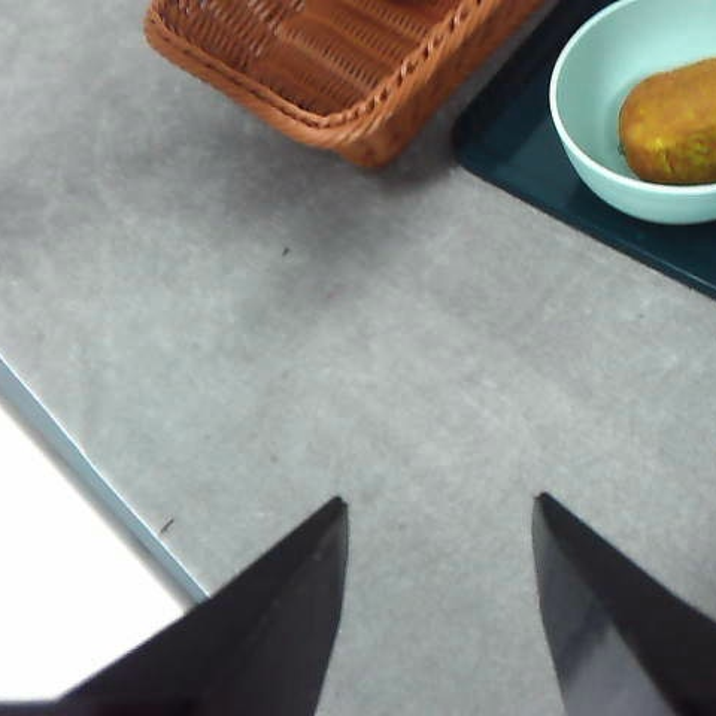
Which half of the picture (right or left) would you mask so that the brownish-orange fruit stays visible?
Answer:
left
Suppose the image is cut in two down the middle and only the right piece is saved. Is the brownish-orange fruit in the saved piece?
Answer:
yes
